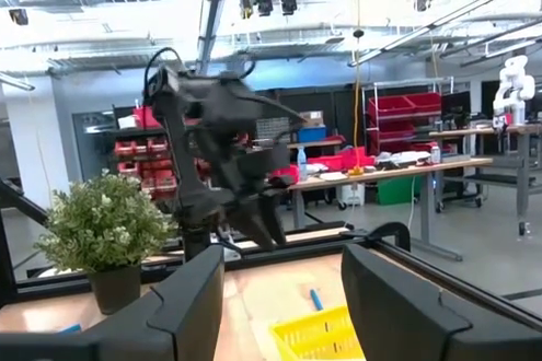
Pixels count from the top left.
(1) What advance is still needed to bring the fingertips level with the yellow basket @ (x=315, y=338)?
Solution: Approximately 210 mm
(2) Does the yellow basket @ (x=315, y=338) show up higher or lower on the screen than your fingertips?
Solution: Lower
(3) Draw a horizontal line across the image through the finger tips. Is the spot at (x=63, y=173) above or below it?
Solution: Above
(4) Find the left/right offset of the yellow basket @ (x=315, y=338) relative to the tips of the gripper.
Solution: Right 63 mm
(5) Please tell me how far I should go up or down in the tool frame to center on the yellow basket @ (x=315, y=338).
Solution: Down 222 mm
